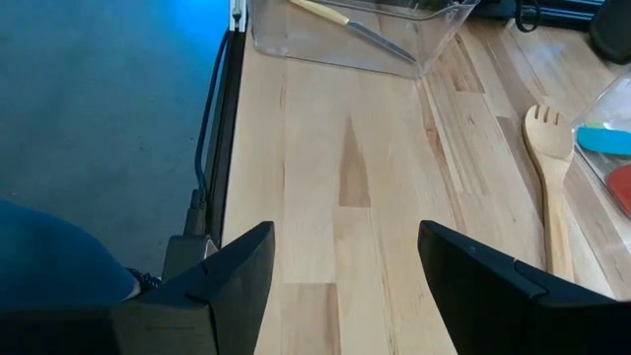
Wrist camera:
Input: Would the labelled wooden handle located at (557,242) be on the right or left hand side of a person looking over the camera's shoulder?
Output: Right
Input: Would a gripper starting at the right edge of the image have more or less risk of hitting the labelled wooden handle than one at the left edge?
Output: More
